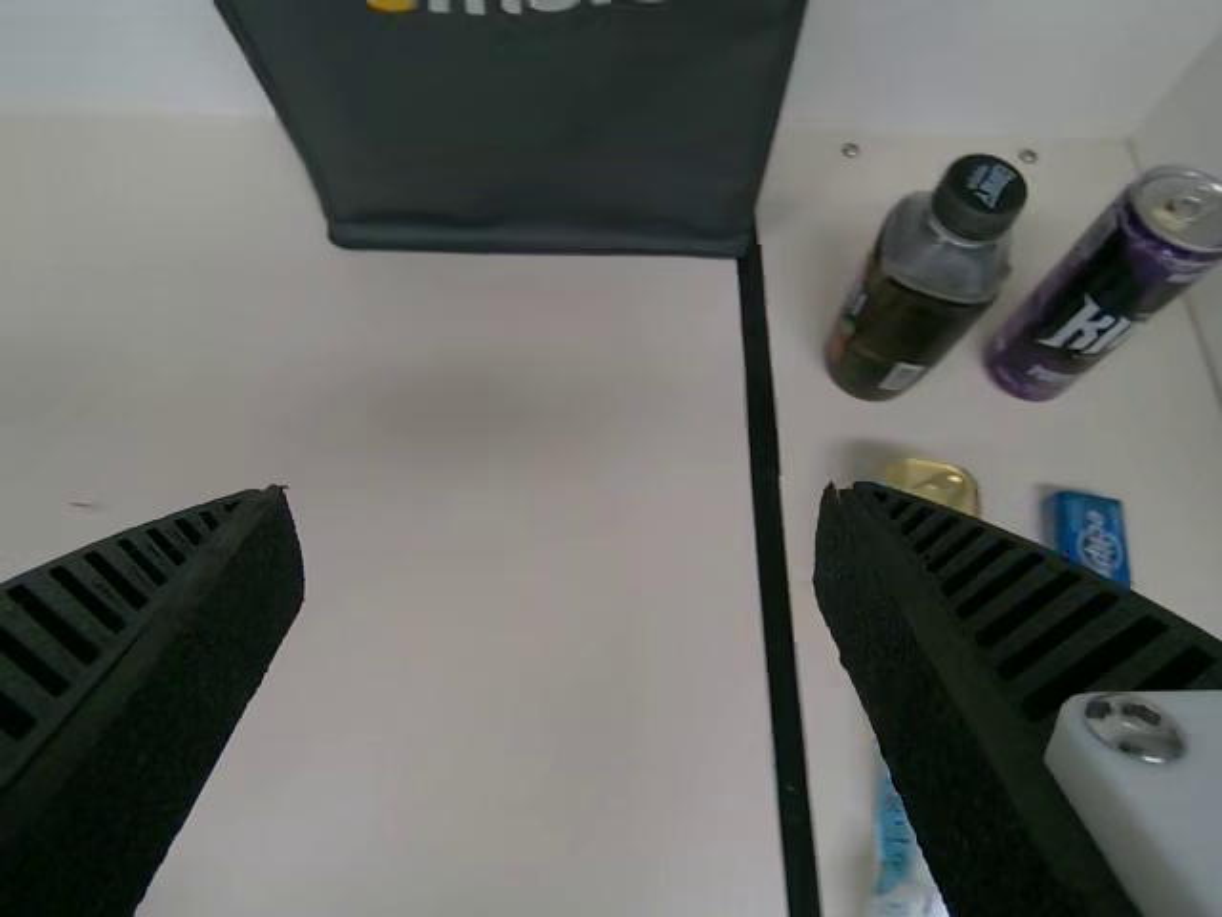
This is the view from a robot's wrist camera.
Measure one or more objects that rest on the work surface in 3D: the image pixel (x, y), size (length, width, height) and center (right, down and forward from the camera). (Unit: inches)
plastic bottle: [938, 260], [2.5, 2.0, 6.6], [6.7, -3.5, 16.8] in

